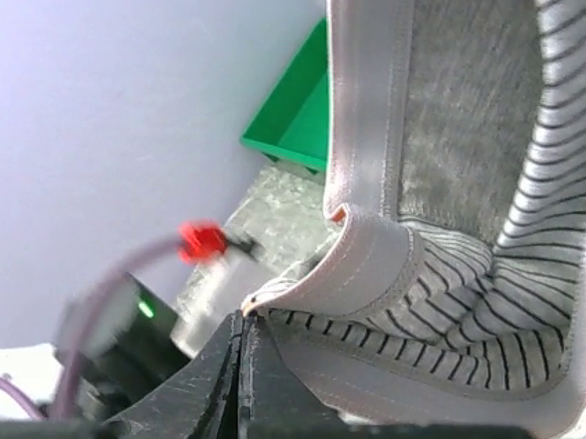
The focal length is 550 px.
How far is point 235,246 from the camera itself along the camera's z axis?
26.8 cm

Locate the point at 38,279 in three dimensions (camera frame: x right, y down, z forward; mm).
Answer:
(-395, 93, 816)

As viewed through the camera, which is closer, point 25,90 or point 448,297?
point 448,297

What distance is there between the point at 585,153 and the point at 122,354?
0.24 metres

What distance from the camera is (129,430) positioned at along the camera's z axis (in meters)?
0.07

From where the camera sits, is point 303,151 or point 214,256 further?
point 303,151

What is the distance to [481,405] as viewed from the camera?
0.496 ft

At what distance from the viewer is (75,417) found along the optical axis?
0.34 metres

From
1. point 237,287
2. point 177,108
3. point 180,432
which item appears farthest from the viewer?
point 177,108

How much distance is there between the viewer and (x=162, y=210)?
2.890 feet

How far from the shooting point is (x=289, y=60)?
3.025 ft

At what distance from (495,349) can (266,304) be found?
0.07 meters

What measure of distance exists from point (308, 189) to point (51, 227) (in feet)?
1.29

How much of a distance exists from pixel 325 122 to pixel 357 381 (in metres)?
0.72

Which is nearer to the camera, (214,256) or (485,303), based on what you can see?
(485,303)

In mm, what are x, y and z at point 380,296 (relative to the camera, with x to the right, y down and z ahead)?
(23, 21, 147)

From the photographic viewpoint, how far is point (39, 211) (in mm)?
795

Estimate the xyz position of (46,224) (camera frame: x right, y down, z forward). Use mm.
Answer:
(-373, 7, 803)

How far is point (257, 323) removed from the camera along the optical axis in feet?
0.44

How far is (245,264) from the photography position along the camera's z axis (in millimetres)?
261

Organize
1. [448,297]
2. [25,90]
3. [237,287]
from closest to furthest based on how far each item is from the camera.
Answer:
[448,297] → [237,287] → [25,90]

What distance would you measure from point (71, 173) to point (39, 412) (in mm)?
516

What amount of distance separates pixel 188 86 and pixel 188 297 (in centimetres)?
33.8
